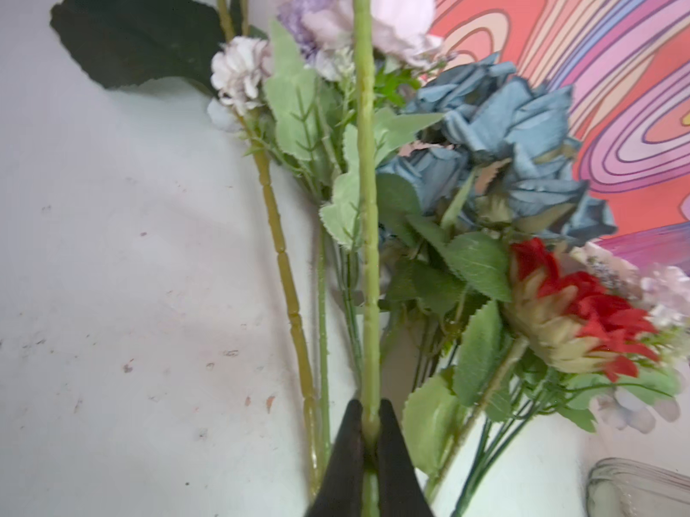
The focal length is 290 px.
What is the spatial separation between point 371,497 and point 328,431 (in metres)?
0.116

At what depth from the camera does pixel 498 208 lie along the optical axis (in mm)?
180

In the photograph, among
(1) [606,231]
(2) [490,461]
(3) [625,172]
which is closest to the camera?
(1) [606,231]

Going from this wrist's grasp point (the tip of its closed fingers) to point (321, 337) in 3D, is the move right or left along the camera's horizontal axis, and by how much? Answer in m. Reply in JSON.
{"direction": "left", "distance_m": 0.021}

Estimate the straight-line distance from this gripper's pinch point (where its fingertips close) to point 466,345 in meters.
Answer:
0.087

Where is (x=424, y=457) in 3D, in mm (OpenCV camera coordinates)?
(43, 100, 153)

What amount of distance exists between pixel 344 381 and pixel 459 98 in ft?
0.607

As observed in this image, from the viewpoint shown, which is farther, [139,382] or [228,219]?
[228,219]

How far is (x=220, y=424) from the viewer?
16.0cm

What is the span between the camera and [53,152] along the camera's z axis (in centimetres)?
16.8

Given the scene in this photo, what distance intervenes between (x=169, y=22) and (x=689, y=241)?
591 mm

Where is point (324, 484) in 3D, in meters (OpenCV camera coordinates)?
(-0.004, 0.045, 0.063)

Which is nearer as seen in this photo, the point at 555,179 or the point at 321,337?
the point at 555,179

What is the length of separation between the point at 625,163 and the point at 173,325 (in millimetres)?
649

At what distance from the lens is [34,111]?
6.70 inches

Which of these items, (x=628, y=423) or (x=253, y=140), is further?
(x=628, y=423)

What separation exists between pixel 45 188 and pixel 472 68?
0.793 ft

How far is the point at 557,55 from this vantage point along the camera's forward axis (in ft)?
1.192

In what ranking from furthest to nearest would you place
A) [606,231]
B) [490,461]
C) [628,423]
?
[628,423], [490,461], [606,231]

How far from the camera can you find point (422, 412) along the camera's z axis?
15.8cm

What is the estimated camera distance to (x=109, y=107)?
189 mm

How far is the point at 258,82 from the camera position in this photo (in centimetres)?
15.7

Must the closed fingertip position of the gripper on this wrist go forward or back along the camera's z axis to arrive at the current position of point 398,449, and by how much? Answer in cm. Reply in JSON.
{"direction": "back", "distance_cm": 2.3}

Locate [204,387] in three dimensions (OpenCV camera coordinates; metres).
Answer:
(-0.074, 0.065, 0.162)

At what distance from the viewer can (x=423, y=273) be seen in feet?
0.541

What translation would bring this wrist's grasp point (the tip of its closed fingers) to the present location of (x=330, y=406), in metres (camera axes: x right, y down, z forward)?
(-0.015, 0.039, 0.093)

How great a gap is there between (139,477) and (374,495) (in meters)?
0.130
